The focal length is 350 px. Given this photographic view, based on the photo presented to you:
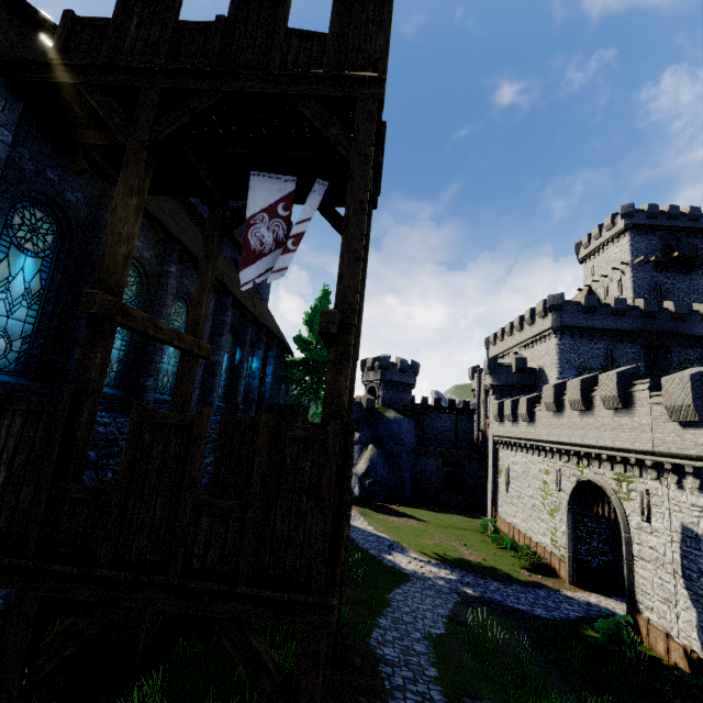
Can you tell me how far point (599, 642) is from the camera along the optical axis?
1502cm

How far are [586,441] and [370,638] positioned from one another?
54.4 feet

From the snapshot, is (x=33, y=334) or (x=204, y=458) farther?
(x=204, y=458)

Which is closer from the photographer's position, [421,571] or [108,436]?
[108,436]

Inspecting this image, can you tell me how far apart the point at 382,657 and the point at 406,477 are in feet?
106

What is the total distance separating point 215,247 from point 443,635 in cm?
1499

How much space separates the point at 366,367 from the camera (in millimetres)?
51781

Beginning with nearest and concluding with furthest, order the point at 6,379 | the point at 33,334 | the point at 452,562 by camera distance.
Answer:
the point at 6,379, the point at 33,334, the point at 452,562

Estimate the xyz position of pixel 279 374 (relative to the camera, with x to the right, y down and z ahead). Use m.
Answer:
(-5.67, 1.77, 27.69)

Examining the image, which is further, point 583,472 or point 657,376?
point 657,376

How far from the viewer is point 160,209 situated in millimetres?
11820

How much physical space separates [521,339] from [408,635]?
40.0 m

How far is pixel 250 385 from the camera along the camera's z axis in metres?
22.1

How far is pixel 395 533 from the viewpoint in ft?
92.3

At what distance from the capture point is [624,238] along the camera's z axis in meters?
45.8

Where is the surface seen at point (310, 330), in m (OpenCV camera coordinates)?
(-3.49, -1.81, 29.78)

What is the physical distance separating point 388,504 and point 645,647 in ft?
77.1

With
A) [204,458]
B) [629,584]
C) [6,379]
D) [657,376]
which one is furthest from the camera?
[657,376]

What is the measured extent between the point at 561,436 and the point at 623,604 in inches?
363

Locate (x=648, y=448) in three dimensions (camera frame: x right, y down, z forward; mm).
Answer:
(13466, 4406, 15930)

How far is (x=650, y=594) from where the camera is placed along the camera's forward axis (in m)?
15.7

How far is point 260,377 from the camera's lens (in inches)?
952

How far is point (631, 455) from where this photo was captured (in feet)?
55.9
